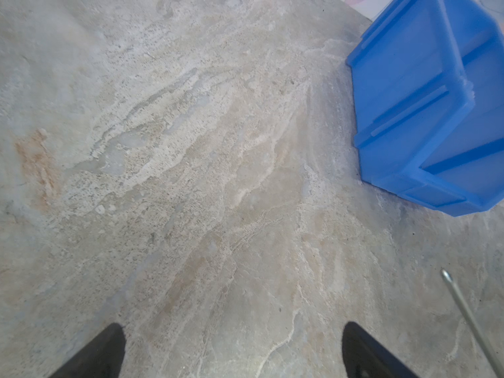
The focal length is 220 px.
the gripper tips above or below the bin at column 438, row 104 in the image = below
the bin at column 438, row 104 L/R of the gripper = right
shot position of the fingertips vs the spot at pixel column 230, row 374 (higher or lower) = higher
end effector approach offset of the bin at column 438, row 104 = 6 in
